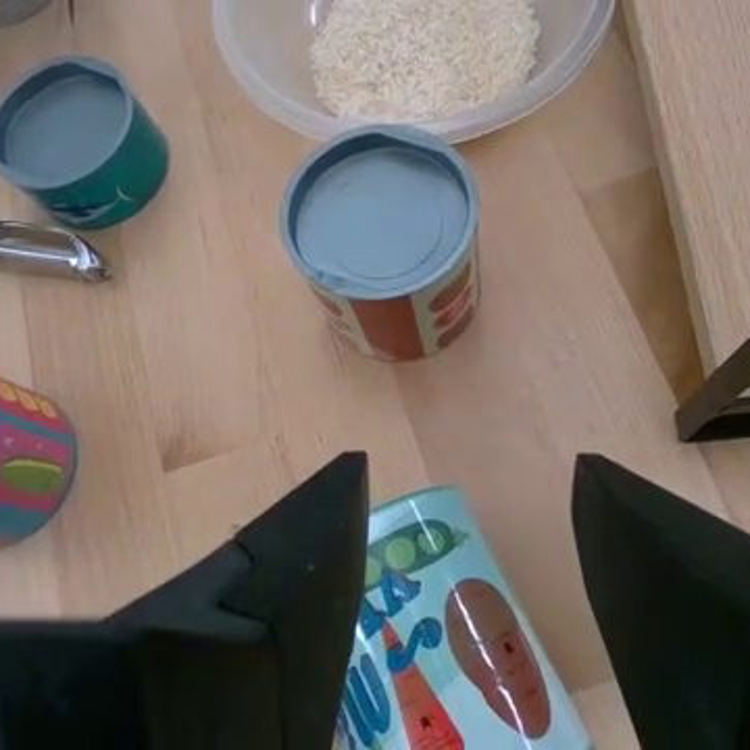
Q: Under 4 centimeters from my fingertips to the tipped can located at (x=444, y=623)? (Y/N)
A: N.
